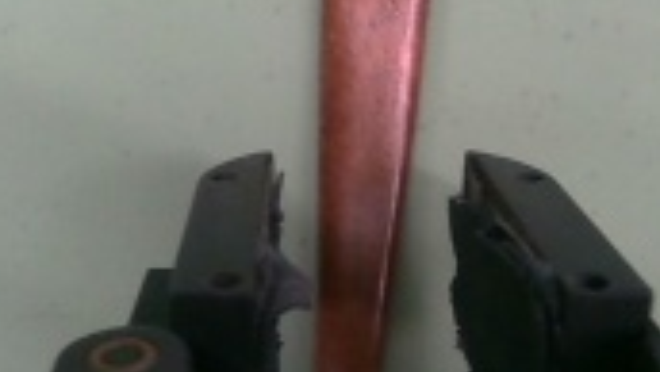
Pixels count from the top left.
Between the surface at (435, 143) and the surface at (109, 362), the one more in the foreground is the surface at (109, 362).
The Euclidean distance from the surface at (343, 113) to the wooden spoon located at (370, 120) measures 0.4 centimetres.
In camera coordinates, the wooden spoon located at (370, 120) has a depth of 12.0 centimetres.
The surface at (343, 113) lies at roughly 12.1 centimetres from the camera.
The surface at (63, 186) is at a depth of 12.6 centimetres.
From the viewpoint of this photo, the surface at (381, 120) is 12.0 centimetres away.
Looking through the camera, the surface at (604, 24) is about 12.0 centimetres away.
